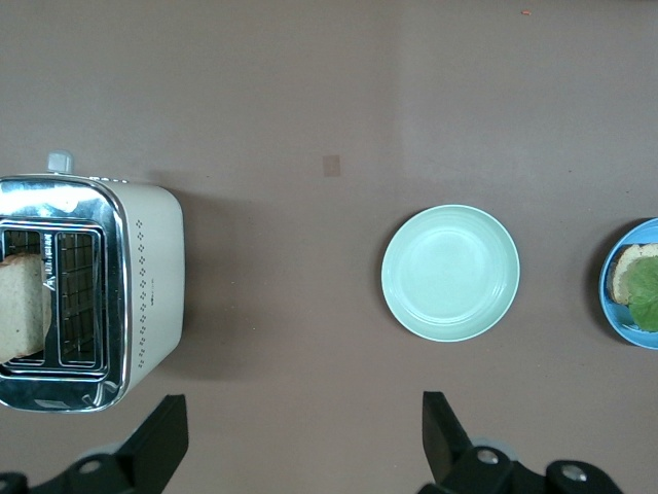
(1) I'm trying to figure out where the slice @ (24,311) is compared to the tips of the gripper fingers. Can you give me x, y, z in m? The axes follow the camera: x right, y down, z forward.
Solution: (-0.300, -0.002, 0.233)
(2) Report the 3D vector pointing from the gripper's fingertips to the toaster. Axes: x right, y down, z forward. Units: m.
Solution: (-0.214, -0.077, 0.228)
